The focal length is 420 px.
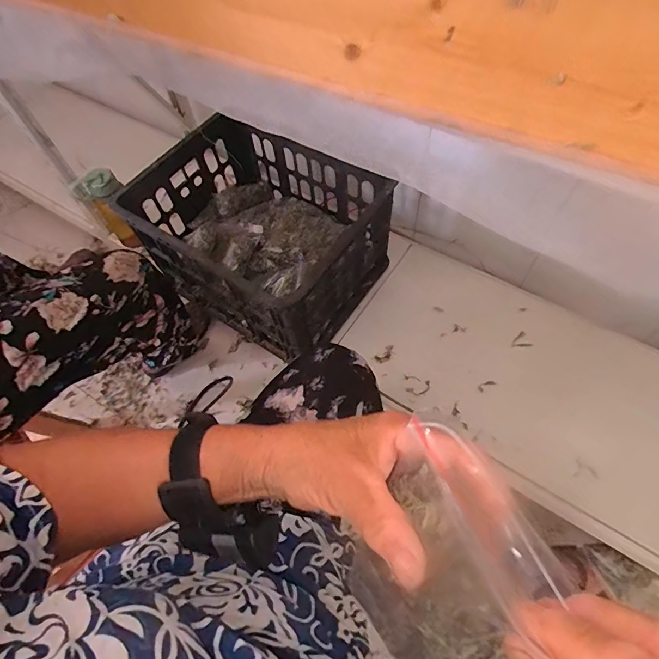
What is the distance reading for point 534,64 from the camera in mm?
200

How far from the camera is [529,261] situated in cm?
101.2

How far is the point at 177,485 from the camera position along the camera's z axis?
0.265m

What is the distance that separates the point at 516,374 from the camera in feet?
2.773

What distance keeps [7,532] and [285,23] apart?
1.124ft

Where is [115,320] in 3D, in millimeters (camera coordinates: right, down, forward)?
(-333, -14, 658)

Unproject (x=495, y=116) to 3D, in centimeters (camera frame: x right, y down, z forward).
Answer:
(9.0, -11.5, 23.0)

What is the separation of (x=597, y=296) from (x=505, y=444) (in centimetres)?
47.0

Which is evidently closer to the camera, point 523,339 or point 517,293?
point 523,339

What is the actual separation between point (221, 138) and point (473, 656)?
1.078 m

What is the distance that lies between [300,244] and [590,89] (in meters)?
0.750

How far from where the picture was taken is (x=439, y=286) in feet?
3.241

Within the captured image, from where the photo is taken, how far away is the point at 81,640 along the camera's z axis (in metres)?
0.194

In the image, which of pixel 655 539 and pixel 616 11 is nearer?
pixel 616 11

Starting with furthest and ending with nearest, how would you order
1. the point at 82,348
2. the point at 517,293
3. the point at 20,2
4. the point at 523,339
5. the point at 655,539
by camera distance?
the point at 517,293
the point at 523,339
the point at 655,539
the point at 82,348
the point at 20,2

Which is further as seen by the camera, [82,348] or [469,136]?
[82,348]

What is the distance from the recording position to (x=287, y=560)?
15.82 inches

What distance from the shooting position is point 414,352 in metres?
0.906

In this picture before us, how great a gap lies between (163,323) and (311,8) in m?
0.644

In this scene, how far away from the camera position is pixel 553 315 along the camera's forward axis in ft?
3.104

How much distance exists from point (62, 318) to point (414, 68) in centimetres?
56.4

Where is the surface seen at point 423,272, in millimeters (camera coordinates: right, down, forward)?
(224, -137, 1011)

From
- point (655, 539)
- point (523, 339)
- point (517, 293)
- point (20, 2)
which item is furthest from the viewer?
point (517, 293)
